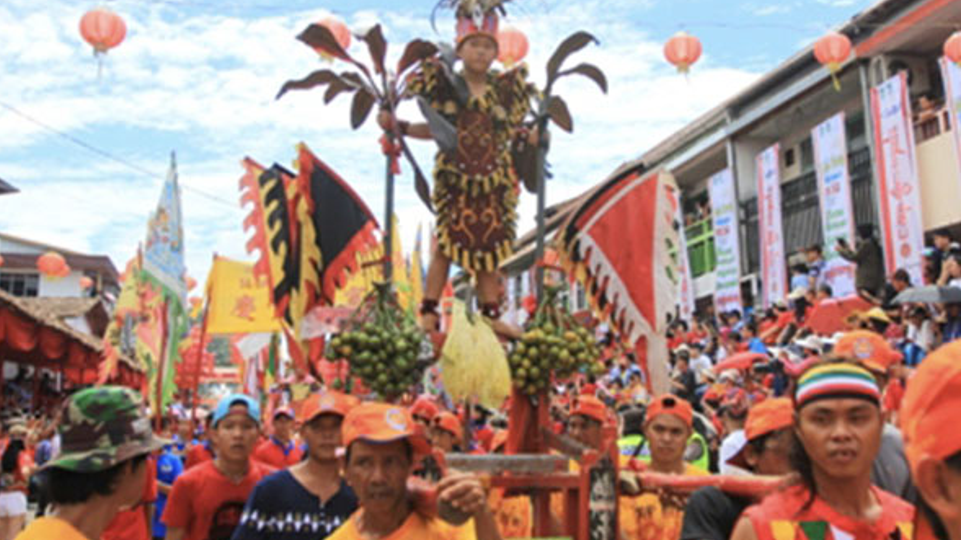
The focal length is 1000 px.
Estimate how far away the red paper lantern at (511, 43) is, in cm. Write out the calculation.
Edge pixels: (511, 25), (511, 66)
Physical size ≈ 28.3 cm
Size in pixels = 66 - 25 = 41 px
Depth = focal length · physical size / size in pixels = 1000 · 28.3 / 41 = 690.2 cm
